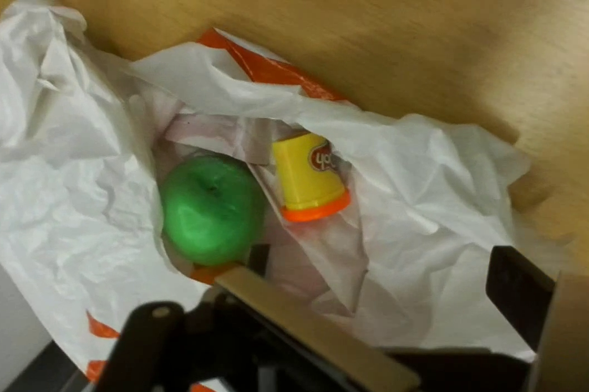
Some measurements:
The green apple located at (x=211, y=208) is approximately 73 millimetres in width.
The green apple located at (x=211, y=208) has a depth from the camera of 278 millimetres.
